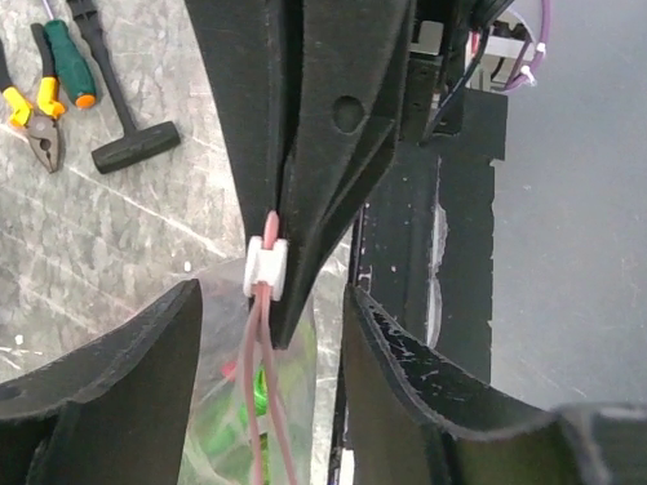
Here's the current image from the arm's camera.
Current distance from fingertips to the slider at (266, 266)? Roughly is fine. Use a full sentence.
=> From the fingertips, the distance to the slider at (266, 266) comes to 1 cm.
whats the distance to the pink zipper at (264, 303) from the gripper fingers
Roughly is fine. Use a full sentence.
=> The distance from the fingertips to the pink zipper at (264, 303) is 1 cm.
